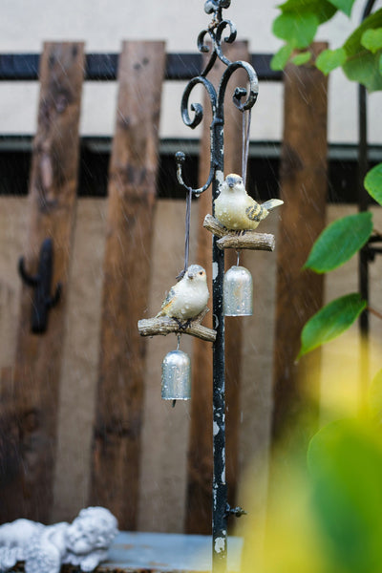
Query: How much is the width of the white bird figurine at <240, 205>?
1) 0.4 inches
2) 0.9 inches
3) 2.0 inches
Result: 3)
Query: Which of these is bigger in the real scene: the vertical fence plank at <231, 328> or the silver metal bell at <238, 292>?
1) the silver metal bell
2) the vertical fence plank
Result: 2)
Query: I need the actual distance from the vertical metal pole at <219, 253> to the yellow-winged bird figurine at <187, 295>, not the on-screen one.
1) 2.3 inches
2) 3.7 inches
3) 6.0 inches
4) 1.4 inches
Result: 2)
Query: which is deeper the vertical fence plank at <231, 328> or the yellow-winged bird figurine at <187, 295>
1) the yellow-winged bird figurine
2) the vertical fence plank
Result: 2)
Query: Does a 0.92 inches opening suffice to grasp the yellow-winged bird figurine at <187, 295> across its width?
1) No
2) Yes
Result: 1)
